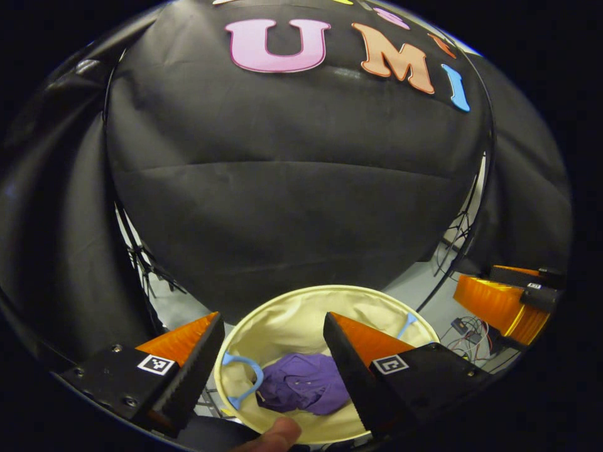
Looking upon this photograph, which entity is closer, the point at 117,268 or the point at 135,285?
the point at 117,268

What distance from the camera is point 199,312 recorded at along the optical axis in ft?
2.530

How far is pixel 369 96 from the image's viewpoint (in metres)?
0.420

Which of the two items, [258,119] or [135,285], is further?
[135,285]

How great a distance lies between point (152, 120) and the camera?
31.6 cm

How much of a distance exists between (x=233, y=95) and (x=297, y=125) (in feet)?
0.584

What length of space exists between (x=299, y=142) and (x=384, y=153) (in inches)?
9.85

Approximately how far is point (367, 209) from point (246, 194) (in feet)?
1.191

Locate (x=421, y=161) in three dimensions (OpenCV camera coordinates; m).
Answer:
(0.391, -0.229, 0.526)

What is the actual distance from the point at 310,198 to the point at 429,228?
0.547m

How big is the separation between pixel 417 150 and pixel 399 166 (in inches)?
3.78

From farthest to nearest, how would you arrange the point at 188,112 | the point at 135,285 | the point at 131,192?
the point at 135,285
the point at 131,192
the point at 188,112

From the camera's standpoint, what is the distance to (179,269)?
574 millimetres

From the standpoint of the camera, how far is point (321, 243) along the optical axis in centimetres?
63.6

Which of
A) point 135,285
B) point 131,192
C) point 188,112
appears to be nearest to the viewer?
point 188,112

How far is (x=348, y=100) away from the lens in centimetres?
42.1

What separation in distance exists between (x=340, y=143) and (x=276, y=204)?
10.02 inches

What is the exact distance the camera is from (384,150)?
508 mm

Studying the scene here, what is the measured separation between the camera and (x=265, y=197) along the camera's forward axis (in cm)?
51.0

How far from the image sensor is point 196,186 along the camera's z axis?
0.445 metres

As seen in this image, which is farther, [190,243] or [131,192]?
[190,243]

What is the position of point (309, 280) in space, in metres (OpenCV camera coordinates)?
(0.033, 0.232, 0.724)

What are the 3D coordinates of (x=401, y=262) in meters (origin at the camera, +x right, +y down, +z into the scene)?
(0.439, 0.177, 0.787)
